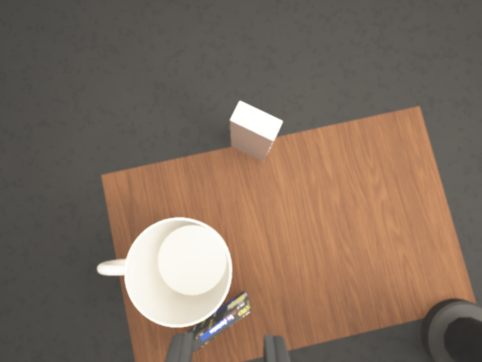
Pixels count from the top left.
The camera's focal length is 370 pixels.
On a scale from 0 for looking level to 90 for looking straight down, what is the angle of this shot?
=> Around 83 deg.
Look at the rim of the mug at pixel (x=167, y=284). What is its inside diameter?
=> Around 10 centimetres.
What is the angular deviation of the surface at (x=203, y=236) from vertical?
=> Around 90 deg.
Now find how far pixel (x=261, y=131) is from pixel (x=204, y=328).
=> Around 22 centimetres.
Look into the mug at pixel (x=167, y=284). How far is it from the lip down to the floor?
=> Around 11 centimetres.
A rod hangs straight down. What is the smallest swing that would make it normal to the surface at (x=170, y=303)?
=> Around 86 deg.
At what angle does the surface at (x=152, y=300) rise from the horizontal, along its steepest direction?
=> Around 88 deg.
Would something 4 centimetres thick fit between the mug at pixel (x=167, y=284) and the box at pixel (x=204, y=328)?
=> No.
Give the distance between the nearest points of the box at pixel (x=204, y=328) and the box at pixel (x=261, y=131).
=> Around 16 centimetres.
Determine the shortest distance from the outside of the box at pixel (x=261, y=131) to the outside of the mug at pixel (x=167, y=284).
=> Around 10 centimetres.
